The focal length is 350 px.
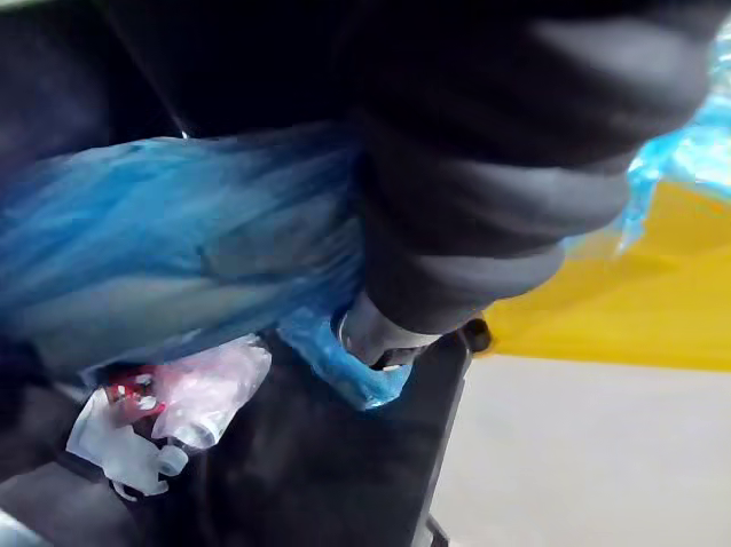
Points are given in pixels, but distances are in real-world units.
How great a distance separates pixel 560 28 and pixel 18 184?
19.2 centimetres

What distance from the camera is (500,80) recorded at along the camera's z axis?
0.079 meters

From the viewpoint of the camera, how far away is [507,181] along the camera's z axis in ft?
0.321

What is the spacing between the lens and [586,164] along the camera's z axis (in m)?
0.093

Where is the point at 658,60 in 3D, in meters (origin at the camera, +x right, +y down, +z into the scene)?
(0.061, -0.044, 0.070)

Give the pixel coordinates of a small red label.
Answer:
(134, 393)

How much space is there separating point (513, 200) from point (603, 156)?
24mm

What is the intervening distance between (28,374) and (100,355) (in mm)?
52

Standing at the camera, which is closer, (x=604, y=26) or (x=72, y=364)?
(x=604, y=26)

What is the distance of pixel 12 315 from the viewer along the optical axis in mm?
137

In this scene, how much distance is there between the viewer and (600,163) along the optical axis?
0.284 feet

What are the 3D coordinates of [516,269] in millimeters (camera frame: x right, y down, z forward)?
(50, -1, 112)

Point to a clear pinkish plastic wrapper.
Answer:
[210,393]

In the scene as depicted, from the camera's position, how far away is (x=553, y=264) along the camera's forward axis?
0.110 meters

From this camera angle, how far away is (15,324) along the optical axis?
0.140 meters

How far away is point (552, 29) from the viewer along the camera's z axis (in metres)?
0.085
